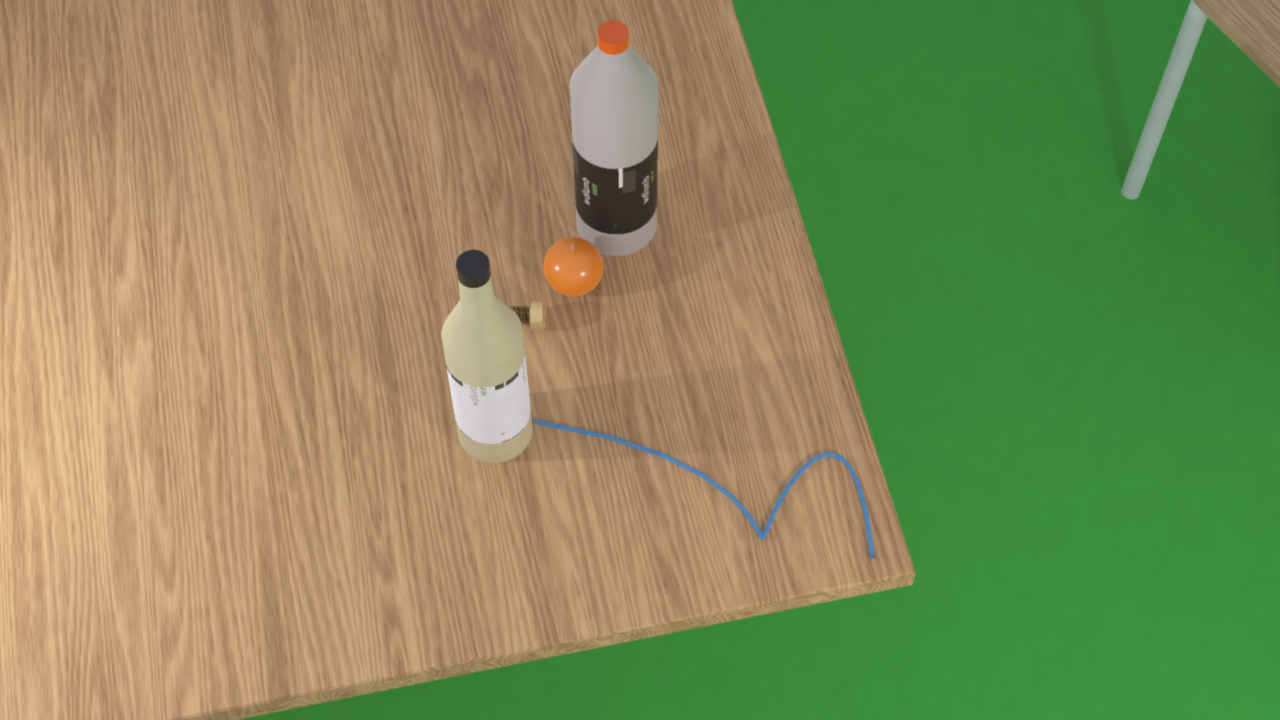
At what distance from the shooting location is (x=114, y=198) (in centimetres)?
205.9

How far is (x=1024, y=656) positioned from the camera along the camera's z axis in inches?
96.78

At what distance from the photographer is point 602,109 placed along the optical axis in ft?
5.959

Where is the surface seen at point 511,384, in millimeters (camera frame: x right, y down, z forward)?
(-122, 23, 1773)

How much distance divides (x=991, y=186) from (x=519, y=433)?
124.7cm

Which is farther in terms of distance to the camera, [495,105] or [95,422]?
[495,105]

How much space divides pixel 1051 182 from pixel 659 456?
121.2 centimetres

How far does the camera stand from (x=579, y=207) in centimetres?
198.2

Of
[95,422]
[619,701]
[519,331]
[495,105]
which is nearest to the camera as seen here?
[519,331]

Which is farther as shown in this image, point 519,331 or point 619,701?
point 619,701

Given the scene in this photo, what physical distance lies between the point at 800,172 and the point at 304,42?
0.950 meters

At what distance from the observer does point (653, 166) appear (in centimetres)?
192.4

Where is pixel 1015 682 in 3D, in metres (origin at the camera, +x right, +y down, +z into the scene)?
(0.491, 0.422, 2.439)

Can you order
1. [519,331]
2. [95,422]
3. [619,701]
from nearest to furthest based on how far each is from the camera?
[519,331] → [95,422] → [619,701]

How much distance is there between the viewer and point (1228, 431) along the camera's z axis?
2636 mm

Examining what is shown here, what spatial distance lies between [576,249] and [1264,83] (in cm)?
150.4

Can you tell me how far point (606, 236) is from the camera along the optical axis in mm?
1990

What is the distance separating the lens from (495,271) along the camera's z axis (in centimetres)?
200.8

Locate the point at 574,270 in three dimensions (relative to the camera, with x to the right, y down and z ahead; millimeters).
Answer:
(-68, -93, 1946)

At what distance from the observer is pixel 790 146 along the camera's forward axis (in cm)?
290.2

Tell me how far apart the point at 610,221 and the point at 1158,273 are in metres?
1.142

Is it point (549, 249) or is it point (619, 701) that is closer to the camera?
point (549, 249)

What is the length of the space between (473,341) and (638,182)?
1.002ft
